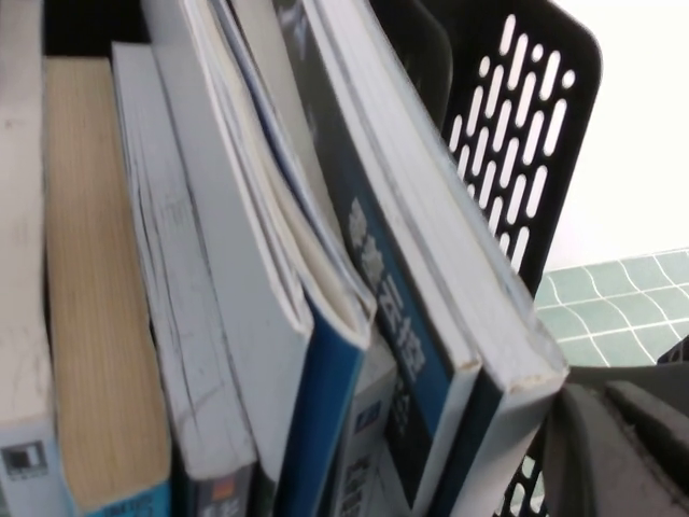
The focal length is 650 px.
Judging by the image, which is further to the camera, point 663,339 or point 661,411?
point 663,339

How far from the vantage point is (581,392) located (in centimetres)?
10.8

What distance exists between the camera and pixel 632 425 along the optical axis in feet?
0.321

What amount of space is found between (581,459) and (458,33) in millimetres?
291

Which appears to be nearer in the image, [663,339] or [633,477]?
[633,477]

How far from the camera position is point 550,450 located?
11.2cm

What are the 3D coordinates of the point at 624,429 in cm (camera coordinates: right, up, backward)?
(4.0, -2.4, -9.5)

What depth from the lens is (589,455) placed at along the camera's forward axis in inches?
3.48

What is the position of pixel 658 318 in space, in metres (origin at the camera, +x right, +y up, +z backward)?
(0.313, -0.053, -0.665)

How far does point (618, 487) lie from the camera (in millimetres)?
80

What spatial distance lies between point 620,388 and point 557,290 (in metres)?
0.574

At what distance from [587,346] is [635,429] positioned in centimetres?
54.3

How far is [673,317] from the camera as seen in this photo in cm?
67.3

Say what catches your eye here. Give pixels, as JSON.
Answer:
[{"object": "perforated holder wall", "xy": [528, 120]}]

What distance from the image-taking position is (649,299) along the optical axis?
0.685m

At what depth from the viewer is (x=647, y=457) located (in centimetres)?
8.8

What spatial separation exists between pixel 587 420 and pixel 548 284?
58.9 centimetres
